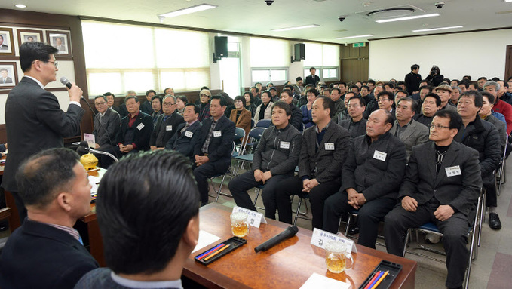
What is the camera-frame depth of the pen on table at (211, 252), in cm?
173.4
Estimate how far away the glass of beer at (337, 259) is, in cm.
151.0
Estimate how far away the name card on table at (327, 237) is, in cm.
175.4
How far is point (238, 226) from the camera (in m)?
1.899
